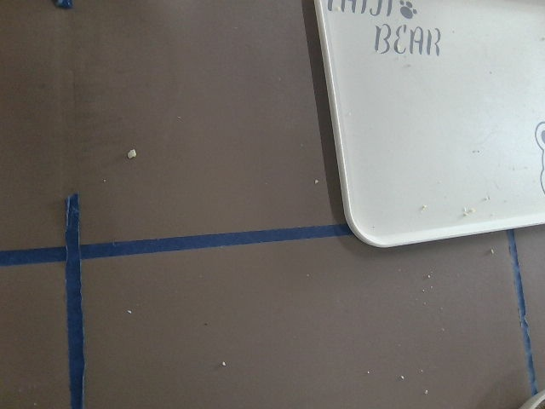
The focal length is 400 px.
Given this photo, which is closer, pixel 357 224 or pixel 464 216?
pixel 357 224

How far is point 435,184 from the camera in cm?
37.5

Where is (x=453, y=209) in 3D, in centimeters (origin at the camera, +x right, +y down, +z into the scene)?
(17.2, 0.2, 37.8)

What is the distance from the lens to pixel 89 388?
0.256m

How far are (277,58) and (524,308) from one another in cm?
34.3

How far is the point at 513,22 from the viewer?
44.4cm

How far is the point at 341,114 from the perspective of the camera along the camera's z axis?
0.348m

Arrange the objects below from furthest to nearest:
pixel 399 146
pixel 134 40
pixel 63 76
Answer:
pixel 399 146 → pixel 134 40 → pixel 63 76

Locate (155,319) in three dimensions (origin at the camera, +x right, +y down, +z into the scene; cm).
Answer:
(-8.1, 7.8, 27.5)

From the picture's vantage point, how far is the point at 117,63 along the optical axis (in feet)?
0.946

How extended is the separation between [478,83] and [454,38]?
5.3cm

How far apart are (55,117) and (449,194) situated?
33.9 cm

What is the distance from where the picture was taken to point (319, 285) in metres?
0.321

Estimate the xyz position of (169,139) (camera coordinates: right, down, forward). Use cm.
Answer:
(-7.7, -5.0, 29.4)

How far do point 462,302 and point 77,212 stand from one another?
0.337 metres

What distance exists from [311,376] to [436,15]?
0.368m

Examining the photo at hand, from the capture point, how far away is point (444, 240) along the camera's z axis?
372 millimetres

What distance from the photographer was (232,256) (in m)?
0.300

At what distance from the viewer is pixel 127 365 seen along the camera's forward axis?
0.869ft

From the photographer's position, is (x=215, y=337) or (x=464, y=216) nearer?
(x=215, y=337)

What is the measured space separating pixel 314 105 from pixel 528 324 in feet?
1.002

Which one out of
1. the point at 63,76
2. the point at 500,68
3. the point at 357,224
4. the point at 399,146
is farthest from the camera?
the point at 500,68

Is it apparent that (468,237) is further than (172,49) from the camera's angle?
Yes
